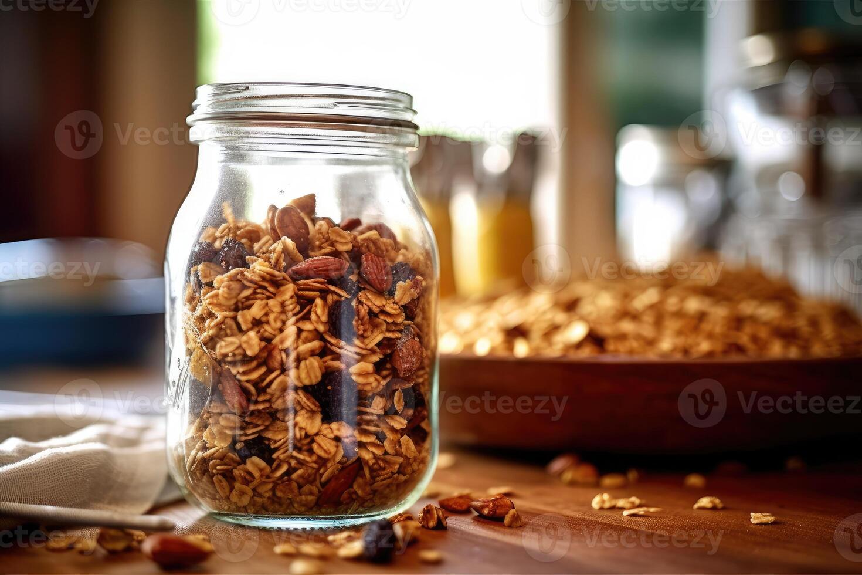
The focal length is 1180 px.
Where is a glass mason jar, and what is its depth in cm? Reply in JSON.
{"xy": [302, 308], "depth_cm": 35.0}
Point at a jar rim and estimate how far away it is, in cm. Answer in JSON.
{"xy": [304, 104], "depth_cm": 36.6}
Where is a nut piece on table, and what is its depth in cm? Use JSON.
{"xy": [176, 550], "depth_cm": 32.6}
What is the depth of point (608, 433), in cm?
44.4
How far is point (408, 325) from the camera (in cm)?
36.5
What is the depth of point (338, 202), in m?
0.383
